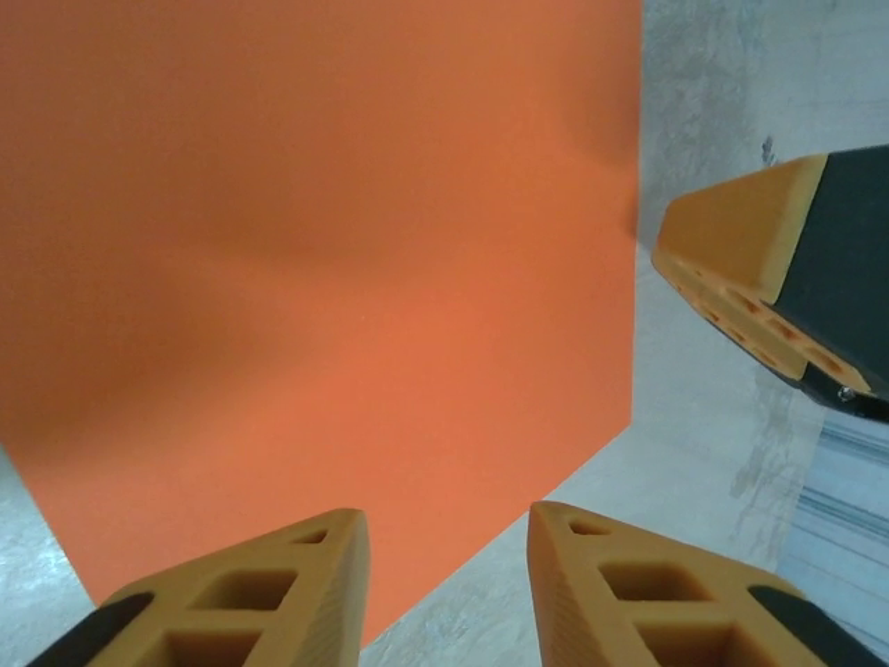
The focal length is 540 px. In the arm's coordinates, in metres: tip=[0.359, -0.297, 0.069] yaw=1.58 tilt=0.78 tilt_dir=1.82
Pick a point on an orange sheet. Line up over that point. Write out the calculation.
Orange sheet: pixel (316, 239)
Going straight down, the gripper lands at: (299, 431)
Offset right in the image ~ 0.006 m
Offset up in the image ~ 0.045 m
Image right, in the arm's axes = (cos(yaw), sin(yaw)) = (cos(1.58), sin(1.58)) = (-0.009, 1.000)
Image up, in the arm's axes = (-sin(yaw), cos(yaw)) = (-1.000, -0.009)
Move = offset right * image right + offset up * image up = 0.006 * (-0.009, 1.000) + 0.045 * (-1.000, -0.009) = (-0.045, 0.006) m
Goal = tip + move = (0.359, -0.297) + (-0.045, 0.006) = (0.314, -0.291) m
Length of the move = sqrt((-0.045)**2 + 0.006**2) = 0.045 m
Already lined up (within 0.02 m)? 0.045 >= 0.02, so no
